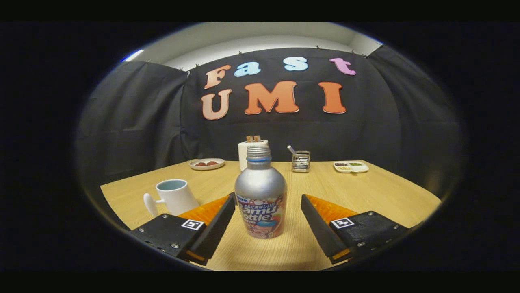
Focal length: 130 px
### To carry the white cup over to the silver metal bottle @ <260, 191>, should the arm head toward the left side of the frame?
Options: no | yes
no

### If the silver metal bottle @ <260, 191> were slid straight toward the white cup, would it move left or right across the image?
Options: right | left
left

### To drag the white divided dish @ <351, 166> toward the middle of the image, which side of it do you hold, right or left?
Options: left | right
left

